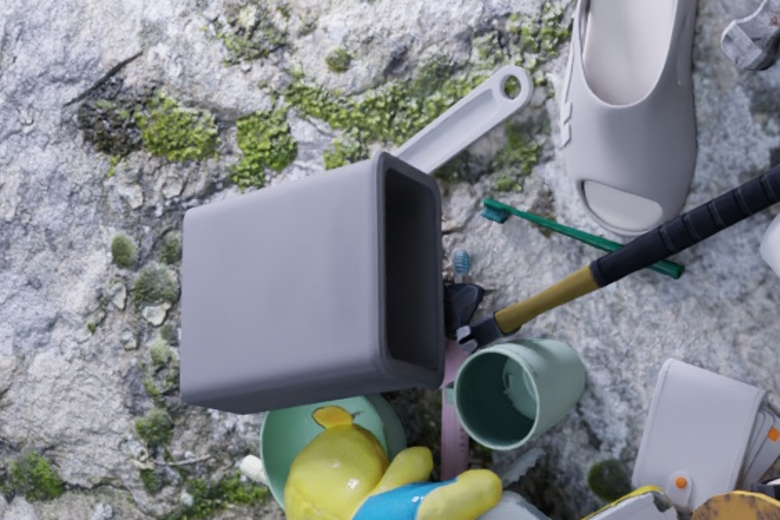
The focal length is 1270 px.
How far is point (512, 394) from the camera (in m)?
1.030
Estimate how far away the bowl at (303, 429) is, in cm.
119.1
